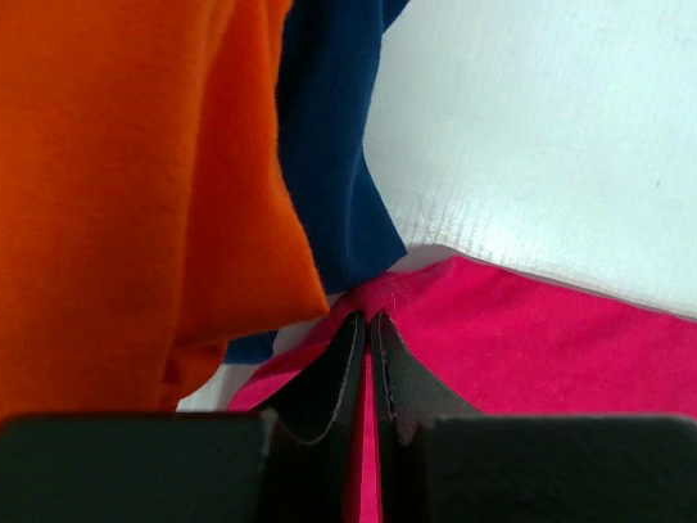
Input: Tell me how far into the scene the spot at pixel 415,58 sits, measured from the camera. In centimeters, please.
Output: 17.0 centimeters.
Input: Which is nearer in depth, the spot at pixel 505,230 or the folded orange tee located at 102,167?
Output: The folded orange tee located at 102,167.
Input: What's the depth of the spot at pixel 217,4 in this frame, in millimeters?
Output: 62 millimeters.
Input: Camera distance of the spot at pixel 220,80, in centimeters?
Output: 7.1 centimeters.
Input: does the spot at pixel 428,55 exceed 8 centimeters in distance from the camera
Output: Yes.
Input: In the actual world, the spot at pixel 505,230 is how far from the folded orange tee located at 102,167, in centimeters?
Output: 15.5 centimeters.
